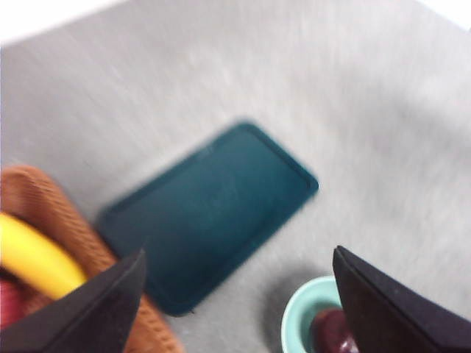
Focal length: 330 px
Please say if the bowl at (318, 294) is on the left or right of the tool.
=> My answer: right.
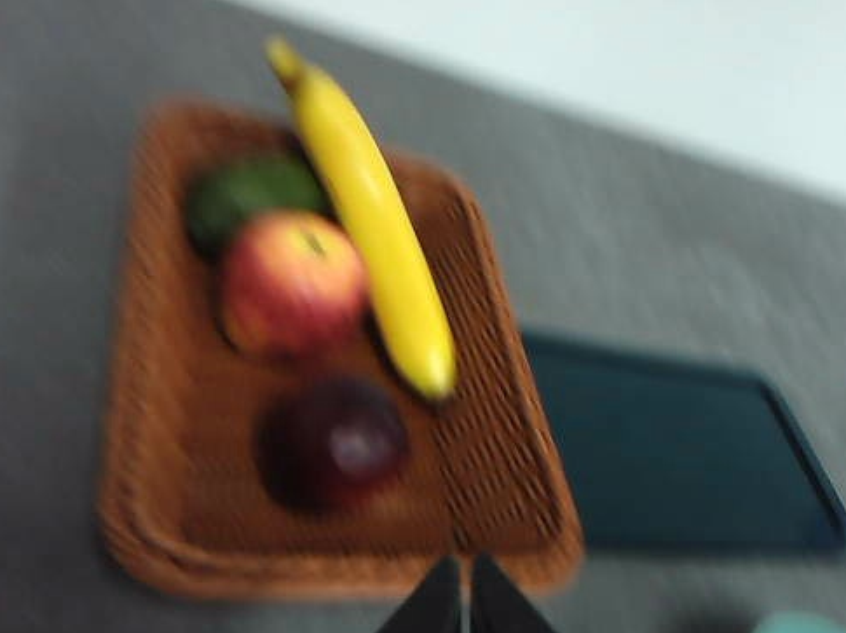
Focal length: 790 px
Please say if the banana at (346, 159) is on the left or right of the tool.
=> My answer: left.
